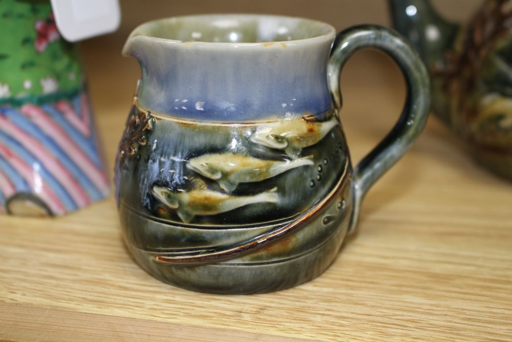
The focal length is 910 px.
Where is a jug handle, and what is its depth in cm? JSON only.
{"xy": [409, 111], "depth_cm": 34.7}
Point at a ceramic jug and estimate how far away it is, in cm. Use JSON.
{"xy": [248, 148], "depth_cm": 30.6}
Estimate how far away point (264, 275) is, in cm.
31.8
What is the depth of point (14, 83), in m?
0.375
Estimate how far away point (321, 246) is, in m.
0.325
